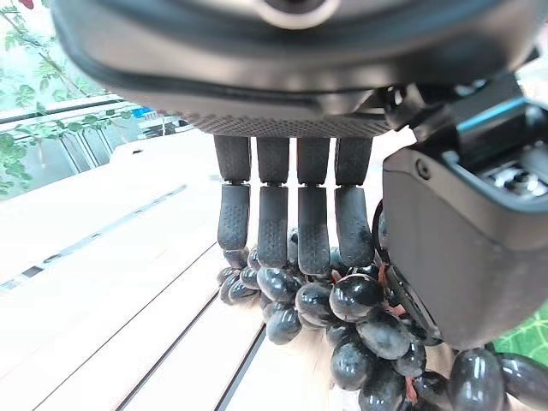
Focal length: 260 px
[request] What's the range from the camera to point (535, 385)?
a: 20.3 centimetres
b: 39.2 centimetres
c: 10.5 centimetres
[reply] c
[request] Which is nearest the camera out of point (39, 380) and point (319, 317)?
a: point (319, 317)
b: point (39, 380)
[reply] a
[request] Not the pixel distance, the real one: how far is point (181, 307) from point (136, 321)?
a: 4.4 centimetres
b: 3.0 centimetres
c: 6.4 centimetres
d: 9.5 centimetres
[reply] a
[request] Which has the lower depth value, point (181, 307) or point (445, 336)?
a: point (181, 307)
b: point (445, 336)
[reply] b
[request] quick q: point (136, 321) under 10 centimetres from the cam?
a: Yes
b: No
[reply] b
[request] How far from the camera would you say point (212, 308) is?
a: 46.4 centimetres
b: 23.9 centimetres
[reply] b
